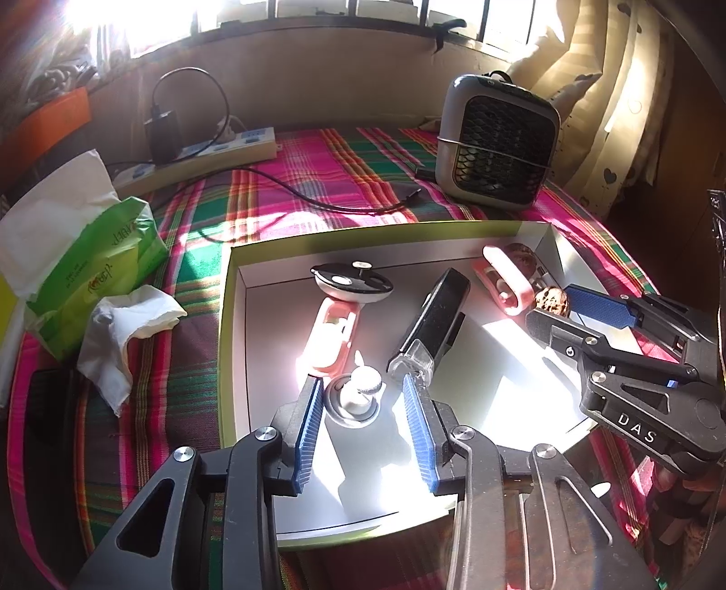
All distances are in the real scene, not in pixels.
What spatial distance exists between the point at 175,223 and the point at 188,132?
0.958 feet

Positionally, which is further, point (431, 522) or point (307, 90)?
point (307, 90)

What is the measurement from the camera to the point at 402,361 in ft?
0.400

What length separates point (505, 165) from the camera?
21.4 cm

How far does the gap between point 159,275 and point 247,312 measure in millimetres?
93

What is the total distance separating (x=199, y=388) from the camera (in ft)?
0.419

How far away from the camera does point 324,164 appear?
11.58 inches

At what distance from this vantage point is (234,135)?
29.8 centimetres

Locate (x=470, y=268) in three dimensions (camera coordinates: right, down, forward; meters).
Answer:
(0.080, -0.030, 0.194)

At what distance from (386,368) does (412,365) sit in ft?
0.078

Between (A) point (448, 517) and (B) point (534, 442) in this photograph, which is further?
(B) point (534, 442)

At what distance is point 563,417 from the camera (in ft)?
0.413

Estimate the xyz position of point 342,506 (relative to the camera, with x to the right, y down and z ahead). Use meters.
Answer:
(-0.008, 0.085, 0.099)

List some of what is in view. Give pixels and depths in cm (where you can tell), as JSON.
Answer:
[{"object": "green tissue pack", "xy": [91, 259]}, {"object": "power strip", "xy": [200, 157], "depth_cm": 26.5}, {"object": "small round grey knob", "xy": [356, 400], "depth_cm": 10.7}, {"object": "black disc", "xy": [343, 278], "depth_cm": 14.6}, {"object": "crumpled tissue", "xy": [127, 336], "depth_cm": 10.6}]

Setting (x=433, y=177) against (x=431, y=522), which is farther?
(x=433, y=177)

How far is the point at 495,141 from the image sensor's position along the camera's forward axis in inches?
7.83

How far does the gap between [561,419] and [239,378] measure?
7.04 inches

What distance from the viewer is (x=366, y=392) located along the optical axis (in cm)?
10.5
